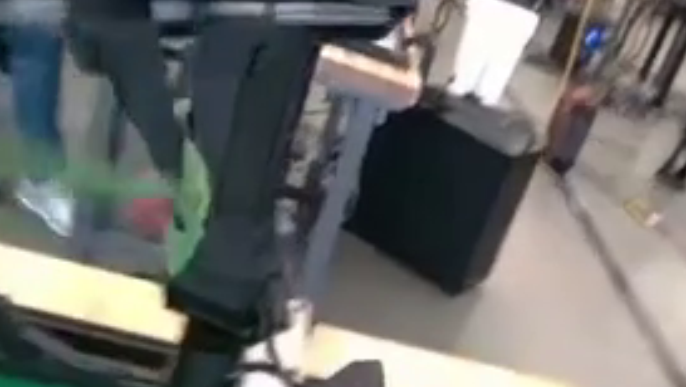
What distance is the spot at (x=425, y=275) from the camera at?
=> 280.4 cm
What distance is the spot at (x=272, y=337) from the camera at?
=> 69.2 cm
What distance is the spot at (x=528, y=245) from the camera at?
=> 335.3 cm
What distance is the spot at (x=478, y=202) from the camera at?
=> 264.7 cm
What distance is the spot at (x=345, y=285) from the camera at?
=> 263.3 cm
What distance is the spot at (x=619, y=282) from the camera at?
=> 329.7 cm
